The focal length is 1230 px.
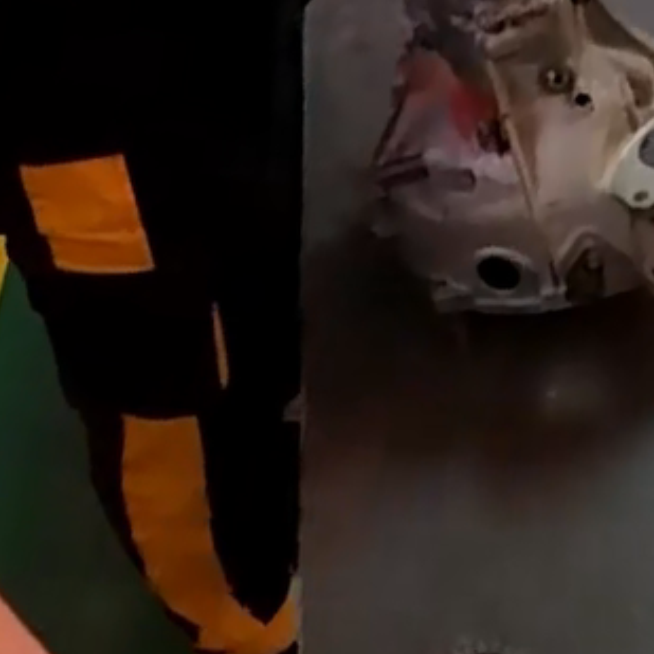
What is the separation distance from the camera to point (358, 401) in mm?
874

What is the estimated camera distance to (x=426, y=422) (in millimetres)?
867

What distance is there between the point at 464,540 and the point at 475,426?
8.2 centimetres

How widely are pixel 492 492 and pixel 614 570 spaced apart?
95 millimetres

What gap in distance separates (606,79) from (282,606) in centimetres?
76.1

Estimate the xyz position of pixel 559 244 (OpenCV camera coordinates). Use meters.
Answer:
(0.156, -0.054, 0.812)

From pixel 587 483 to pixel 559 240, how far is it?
0.168 metres

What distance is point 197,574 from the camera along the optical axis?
1.294m

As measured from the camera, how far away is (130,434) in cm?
115.0

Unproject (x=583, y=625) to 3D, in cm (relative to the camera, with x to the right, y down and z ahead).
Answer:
(16.1, 18.5, 78.5)

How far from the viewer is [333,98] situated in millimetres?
1159

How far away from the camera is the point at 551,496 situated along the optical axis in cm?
83.8

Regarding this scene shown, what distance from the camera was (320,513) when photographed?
0.832m

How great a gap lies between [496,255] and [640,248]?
0.099 meters

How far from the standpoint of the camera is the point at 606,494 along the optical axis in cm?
83.6

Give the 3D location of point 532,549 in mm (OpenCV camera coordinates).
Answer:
(135, 144, 820)

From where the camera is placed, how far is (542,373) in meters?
0.886

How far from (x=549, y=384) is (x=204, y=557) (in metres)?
0.536
